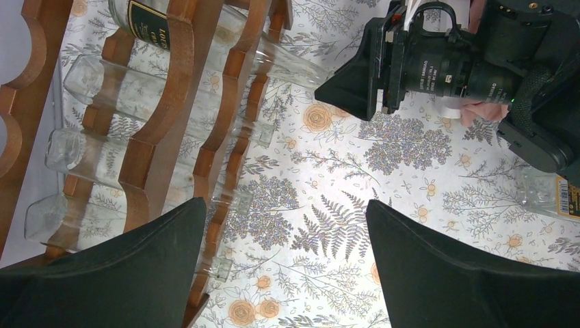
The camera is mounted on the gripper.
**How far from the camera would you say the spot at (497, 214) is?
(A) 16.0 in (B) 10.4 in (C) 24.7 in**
A

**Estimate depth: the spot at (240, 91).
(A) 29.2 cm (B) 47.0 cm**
A

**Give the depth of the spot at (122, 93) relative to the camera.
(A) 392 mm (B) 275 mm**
A

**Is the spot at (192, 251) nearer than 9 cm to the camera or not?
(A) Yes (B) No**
B

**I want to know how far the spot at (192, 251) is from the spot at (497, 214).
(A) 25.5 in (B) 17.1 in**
B

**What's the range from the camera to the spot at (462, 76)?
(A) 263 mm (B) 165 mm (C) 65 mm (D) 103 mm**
A

